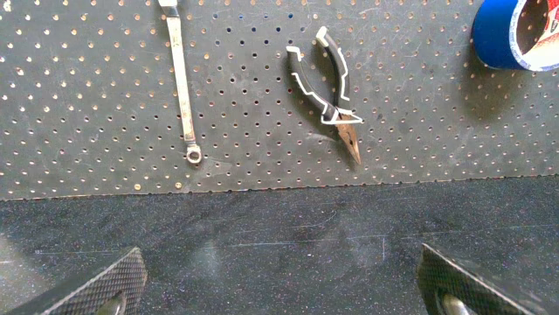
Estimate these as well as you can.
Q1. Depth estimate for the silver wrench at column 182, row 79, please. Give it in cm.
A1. About 31.0 cm.

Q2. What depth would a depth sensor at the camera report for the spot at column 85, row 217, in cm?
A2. About 33.7 cm.

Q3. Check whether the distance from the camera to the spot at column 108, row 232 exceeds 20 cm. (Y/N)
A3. Y.

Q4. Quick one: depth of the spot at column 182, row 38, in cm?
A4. About 29.6 cm.

